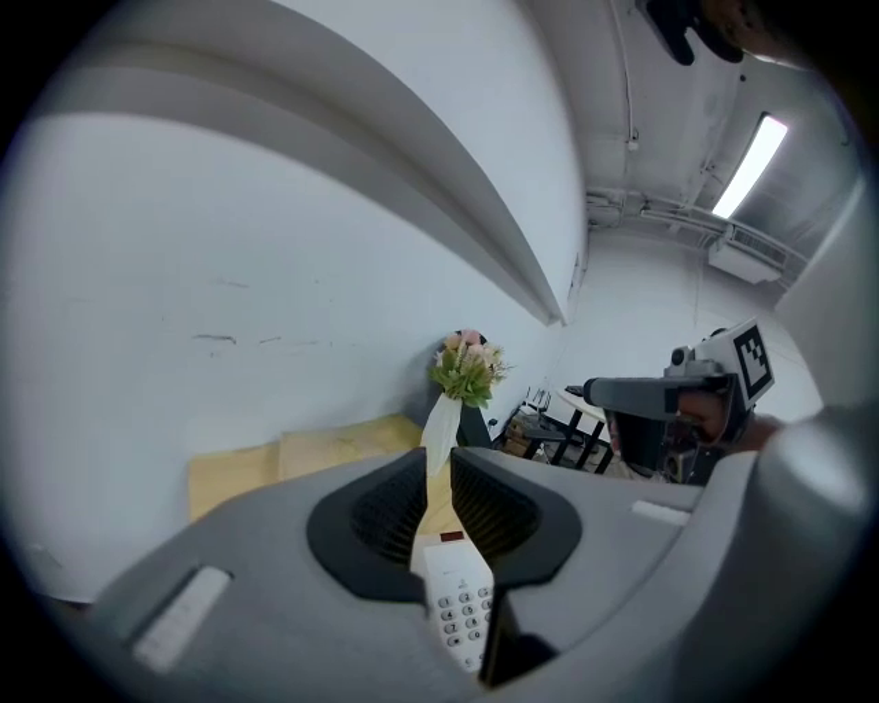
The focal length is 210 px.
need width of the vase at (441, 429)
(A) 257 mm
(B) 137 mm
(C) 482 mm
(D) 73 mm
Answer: (D) 73 mm
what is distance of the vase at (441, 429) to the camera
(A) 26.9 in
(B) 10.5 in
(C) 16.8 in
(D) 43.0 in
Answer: (C) 16.8 in
